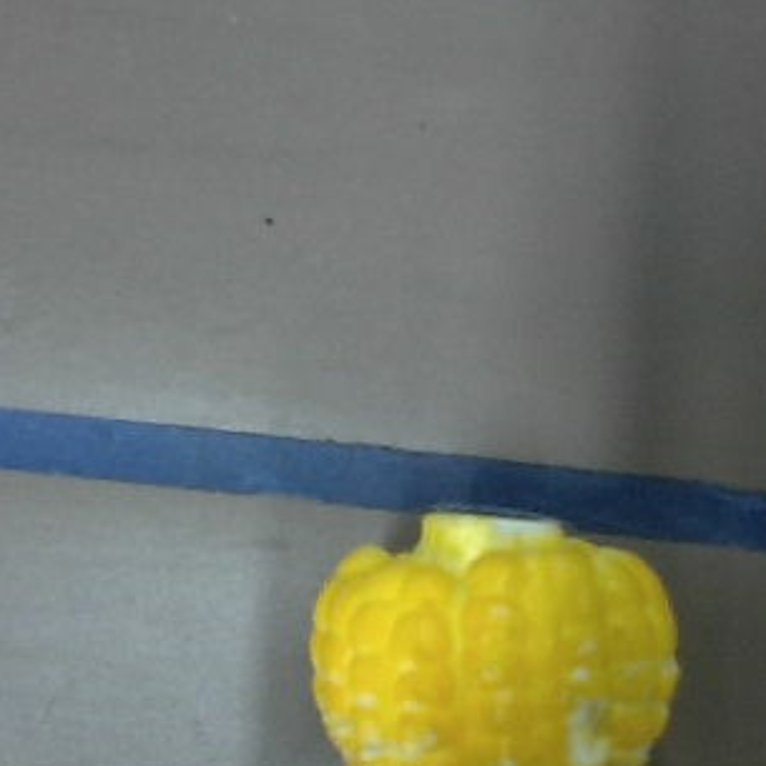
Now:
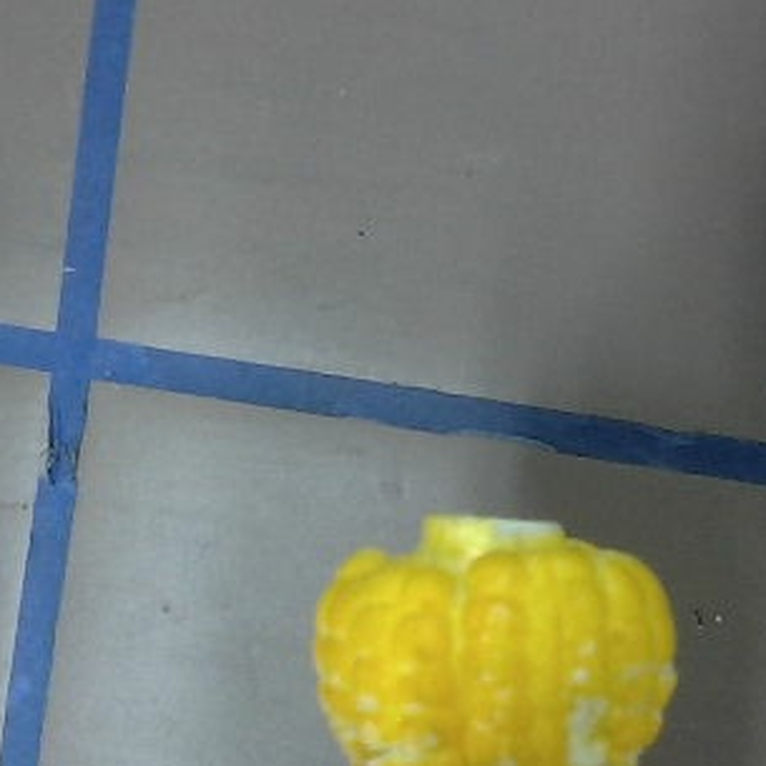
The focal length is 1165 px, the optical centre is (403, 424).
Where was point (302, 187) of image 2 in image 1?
[180, 158]
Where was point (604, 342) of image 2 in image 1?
[635, 364]
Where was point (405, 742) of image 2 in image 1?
moved
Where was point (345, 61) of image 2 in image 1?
out of view
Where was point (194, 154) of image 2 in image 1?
[19, 117]
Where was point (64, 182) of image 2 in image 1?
out of view
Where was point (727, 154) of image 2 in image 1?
out of view
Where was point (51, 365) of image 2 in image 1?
out of view
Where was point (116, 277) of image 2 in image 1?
out of view
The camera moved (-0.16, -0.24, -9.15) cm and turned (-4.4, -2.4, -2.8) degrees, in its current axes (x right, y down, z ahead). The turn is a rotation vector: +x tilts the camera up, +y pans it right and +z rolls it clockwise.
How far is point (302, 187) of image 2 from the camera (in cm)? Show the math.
In image 1: (180, 158)
Lens distortion: small
With the camera's turn undone = (180, 158) rotated by (4.4, 2.4, 2.8) degrees = (242, 55)
Parallax in y = 55 - 187 = -132 px
Pixels from centre = 55 - 424 = -369 px
Depth = (focal length * move down - pixels from centre * move ahead) / parallax = (1165 * (-0.24) - (-369) * (-9.15)) / (-132) = (-279.6 - 3376.35) / (-132) = -3655.95 / (-132) = 27.7 cm
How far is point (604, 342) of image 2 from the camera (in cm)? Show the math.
In image 1: (635, 364)
Lens distortion: small
With the camera's turn undone = (635, 364) rotated by (4.4, 2.4, 2.8) degrees = (693, 286)
Parallax in x = 693 - 604 = 89 px
Pixels from centre = 693 - 403 = 290 px
Depth = (focal length * move right - pixels from centre * move ahead) / parallax = (1165 * (-0.16) - 290 * (-9.15)) / 89 = (-186.4 - (-2653.5)) / 89 = 2467.1 / 89 = 27.7 cm
